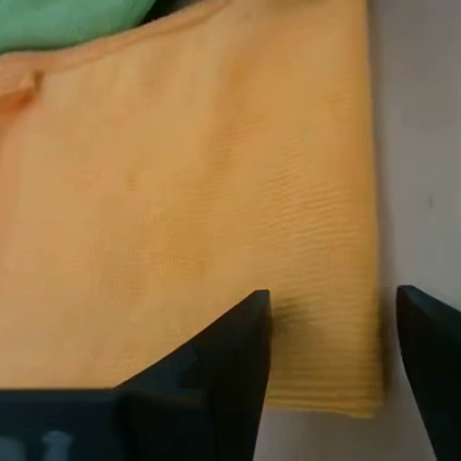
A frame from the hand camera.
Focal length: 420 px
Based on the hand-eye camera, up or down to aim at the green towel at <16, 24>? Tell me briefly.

Shift up, then it points at the green towel at <16, 24>.

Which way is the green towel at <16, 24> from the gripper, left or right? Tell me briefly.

Left, as far as I can tell.

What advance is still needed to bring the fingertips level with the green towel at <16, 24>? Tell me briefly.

0.123 m or so.

